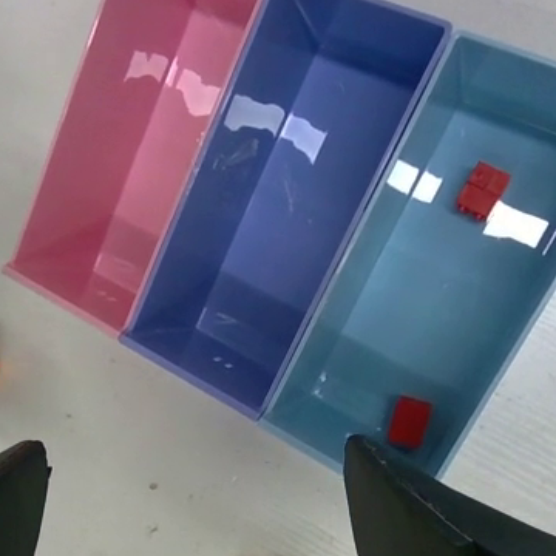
> Are the robot's fingers to the left of the pink container located at (159, 57)?
No.
> The medium blue bin located at (334, 70) doesn't move. Which way, right or left, does the pink container located at (159, 57) need to travel in the image to reach it?
Right.
